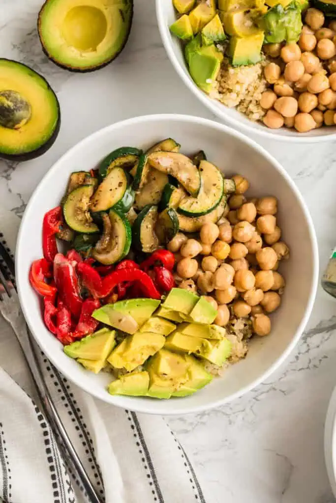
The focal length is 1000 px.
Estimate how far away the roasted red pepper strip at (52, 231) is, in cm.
64.0
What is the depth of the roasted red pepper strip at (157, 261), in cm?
63.9
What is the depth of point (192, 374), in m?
0.630
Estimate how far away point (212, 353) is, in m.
0.626
